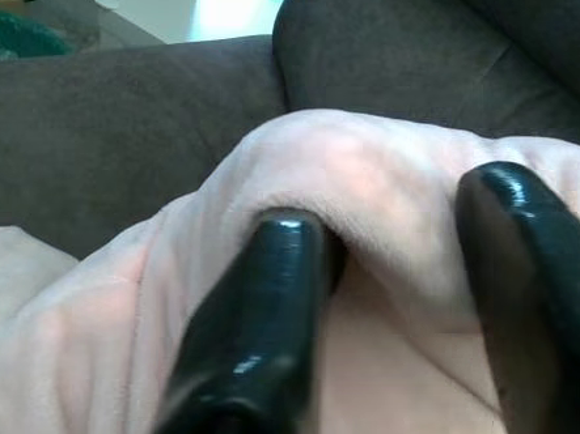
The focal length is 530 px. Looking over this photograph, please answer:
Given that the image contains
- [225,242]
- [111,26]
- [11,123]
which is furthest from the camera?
[111,26]

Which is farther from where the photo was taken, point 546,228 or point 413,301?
point 413,301

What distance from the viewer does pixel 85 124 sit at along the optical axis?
1.656 feet

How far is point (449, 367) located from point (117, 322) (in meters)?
0.077

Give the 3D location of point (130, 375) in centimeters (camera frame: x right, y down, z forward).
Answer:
(-3.5, 3.5, 12.0)

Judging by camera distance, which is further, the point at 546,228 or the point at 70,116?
the point at 70,116

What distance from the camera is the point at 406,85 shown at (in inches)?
21.00

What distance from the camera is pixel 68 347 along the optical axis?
0.420 feet

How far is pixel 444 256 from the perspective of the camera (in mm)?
88

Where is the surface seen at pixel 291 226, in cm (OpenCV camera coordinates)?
(0.0, 0.1, 7.3)

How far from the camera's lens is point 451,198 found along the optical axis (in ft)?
0.310

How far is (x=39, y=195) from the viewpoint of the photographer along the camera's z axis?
45.0 cm

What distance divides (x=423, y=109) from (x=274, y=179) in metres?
0.475

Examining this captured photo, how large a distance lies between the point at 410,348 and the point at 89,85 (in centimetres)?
51.9

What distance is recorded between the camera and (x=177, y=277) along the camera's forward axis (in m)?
0.116

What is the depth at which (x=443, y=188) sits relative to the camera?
94mm

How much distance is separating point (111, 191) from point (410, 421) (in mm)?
420

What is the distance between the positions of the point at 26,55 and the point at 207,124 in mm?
699

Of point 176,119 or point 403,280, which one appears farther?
point 176,119

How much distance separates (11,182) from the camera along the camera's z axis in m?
0.444

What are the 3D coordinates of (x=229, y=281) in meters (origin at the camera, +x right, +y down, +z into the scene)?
(-0.007, 0.008, 0.066)

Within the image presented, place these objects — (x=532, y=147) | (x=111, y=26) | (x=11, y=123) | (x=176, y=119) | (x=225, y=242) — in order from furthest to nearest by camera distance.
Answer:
(x=111, y=26) > (x=176, y=119) > (x=11, y=123) > (x=532, y=147) > (x=225, y=242)
